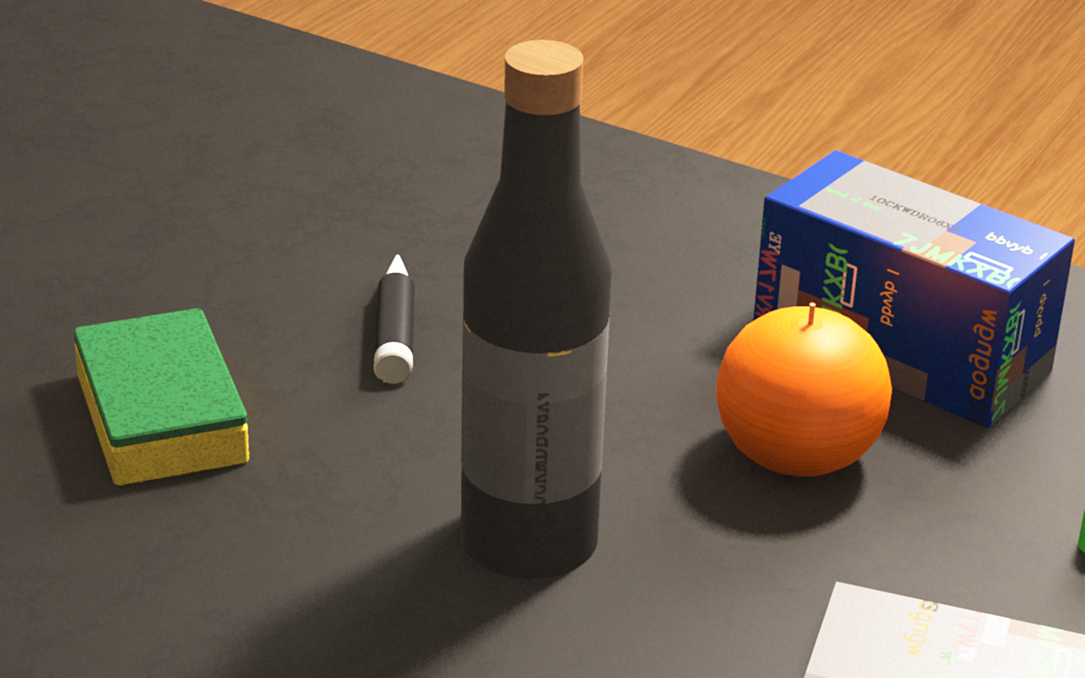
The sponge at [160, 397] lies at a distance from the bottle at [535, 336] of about 8 inches.
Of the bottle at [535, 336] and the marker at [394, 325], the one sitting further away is the marker.
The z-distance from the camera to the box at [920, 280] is 43 inches.
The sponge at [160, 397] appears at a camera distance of 42 inches.
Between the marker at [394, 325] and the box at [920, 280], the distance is 10 inches.
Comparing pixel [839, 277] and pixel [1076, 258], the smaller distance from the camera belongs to pixel [839, 277].
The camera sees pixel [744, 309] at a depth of 47 inches.
